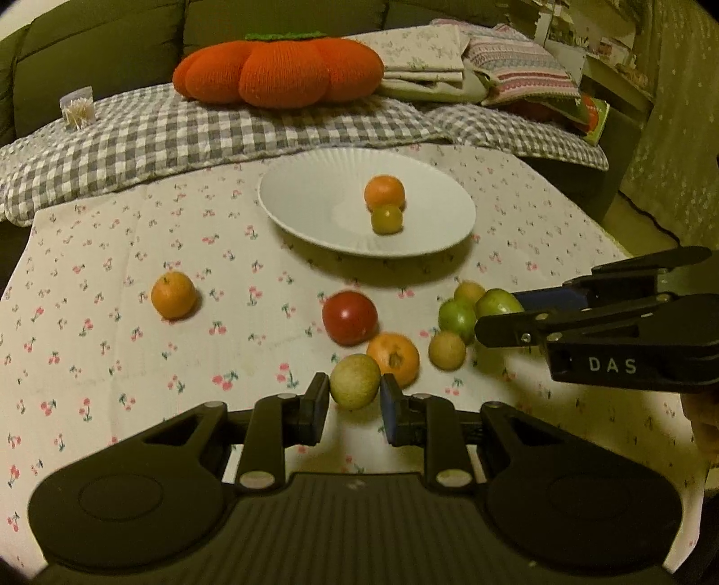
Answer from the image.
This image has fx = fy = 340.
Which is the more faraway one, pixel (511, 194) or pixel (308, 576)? pixel (511, 194)
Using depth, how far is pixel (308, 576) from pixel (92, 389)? 23.0cm
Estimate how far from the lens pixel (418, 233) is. 30.2cm
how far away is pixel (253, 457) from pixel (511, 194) 48.0cm
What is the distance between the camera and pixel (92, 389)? 17.8cm
